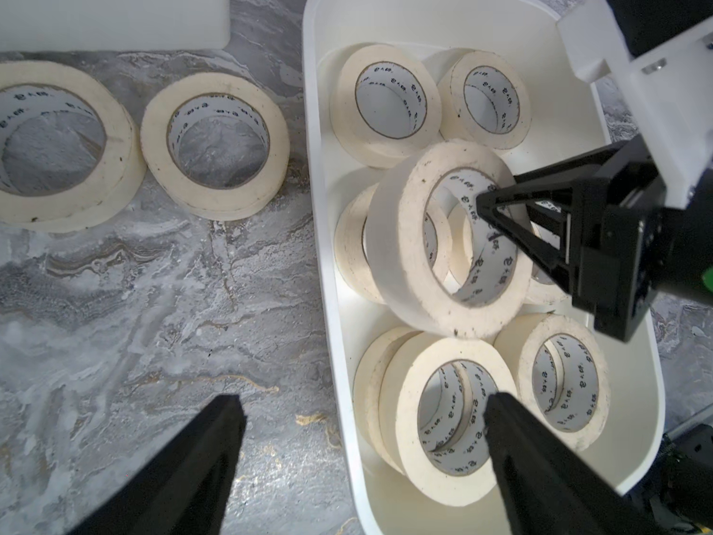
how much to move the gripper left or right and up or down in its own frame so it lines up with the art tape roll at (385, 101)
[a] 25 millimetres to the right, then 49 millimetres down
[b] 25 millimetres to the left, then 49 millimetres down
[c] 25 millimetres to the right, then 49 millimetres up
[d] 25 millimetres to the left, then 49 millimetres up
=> c
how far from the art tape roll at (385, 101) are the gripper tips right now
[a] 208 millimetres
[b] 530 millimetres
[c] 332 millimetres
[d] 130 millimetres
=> c
